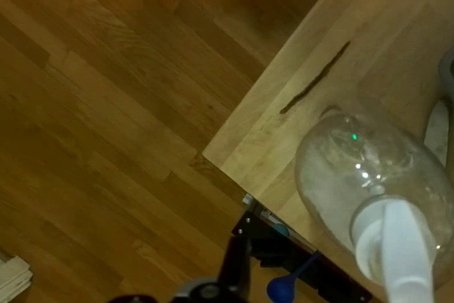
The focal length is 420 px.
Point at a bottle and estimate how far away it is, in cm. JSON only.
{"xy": [378, 194], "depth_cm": 18.0}
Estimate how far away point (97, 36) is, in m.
1.263
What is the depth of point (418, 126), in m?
0.362
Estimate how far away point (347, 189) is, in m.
0.191
